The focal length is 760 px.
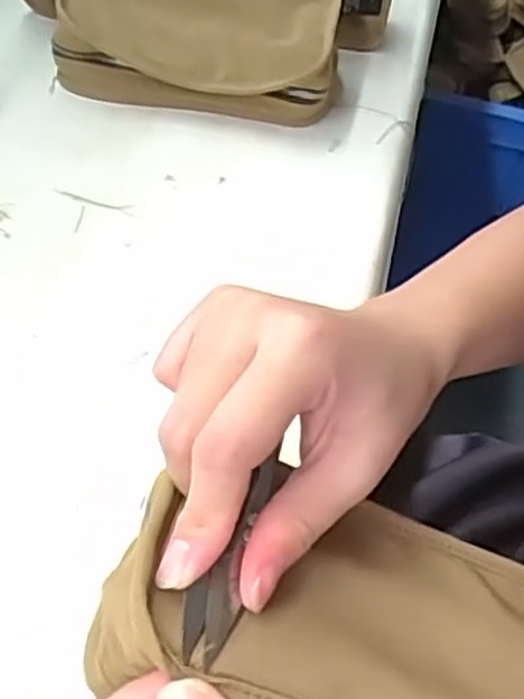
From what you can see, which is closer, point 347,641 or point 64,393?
point 347,641

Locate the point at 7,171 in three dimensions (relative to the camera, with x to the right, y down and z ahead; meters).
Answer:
(-0.155, -0.108, 0.462)

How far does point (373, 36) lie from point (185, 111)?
6.36 inches

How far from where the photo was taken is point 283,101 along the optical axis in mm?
500

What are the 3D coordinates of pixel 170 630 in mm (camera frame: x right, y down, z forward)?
(-25, 76, 208)

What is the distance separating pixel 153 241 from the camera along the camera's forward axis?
444 mm

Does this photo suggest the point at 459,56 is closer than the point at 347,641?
No

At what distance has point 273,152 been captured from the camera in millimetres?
502

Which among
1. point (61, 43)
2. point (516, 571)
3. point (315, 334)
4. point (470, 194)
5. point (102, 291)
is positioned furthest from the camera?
point (470, 194)

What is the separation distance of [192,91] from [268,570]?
37.4 cm

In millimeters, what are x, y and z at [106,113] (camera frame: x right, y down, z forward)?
(-106, -160, 515)

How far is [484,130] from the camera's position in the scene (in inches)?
41.92

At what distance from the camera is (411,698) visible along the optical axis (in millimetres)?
218

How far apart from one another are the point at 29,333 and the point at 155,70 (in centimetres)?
21.1

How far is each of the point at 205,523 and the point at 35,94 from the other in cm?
41.5

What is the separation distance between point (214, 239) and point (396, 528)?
0.230 m

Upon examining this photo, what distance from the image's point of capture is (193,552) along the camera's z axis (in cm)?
21.4

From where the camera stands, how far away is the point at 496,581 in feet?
0.913

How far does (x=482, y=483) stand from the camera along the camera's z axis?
1.785 feet

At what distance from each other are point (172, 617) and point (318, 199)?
32.2 cm

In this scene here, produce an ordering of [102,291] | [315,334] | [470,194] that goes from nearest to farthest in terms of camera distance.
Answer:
[315,334] < [102,291] < [470,194]

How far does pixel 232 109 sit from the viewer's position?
51.5 cm

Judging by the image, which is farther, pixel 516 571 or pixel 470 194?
pixel 470 194
